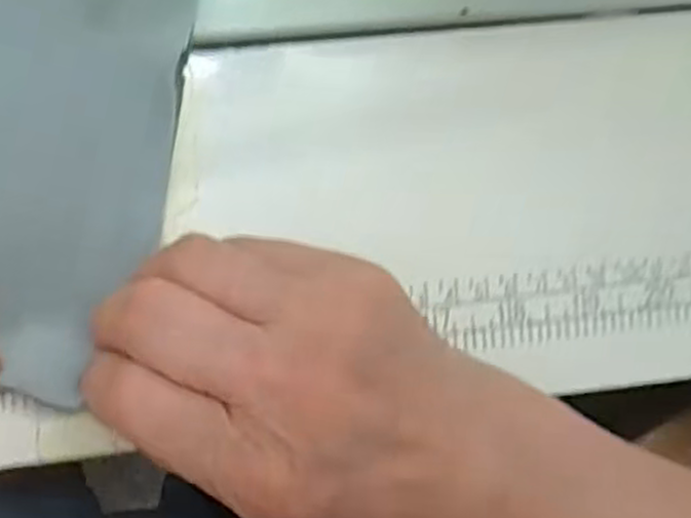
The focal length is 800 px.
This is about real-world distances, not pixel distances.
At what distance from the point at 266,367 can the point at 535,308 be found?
121mm

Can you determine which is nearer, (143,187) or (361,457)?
(361,457)

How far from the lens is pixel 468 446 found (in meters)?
0.220

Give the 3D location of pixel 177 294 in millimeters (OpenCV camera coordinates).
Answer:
(-41, 9, 189)

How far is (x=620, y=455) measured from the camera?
251 mm

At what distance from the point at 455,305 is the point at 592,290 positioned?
47mm

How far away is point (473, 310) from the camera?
0.273 meters

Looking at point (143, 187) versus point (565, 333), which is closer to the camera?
point (143, 187)

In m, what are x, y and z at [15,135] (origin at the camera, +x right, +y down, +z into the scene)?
(-0.094, -0.036, 0.217)

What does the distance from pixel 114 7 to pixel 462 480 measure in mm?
165

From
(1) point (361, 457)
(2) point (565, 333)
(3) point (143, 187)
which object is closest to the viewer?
(1) point (361, 457)

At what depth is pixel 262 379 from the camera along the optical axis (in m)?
0.187

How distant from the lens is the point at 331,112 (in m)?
0.260

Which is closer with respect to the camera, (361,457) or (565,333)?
(361,457)

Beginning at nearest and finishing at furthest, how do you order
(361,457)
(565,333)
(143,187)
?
(361,457), (143,187), (565,333)

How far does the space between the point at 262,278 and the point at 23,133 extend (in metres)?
0.085

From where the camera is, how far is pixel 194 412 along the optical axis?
0.185 metres

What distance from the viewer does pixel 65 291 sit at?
22.3cm

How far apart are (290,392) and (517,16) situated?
0.157 meters

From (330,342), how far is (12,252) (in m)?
0.098

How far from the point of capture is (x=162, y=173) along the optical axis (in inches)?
9.40

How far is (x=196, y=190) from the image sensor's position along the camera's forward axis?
24.5 centimetres

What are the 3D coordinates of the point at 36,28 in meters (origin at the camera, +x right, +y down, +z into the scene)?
(-0.088, -0.066, 0.218)
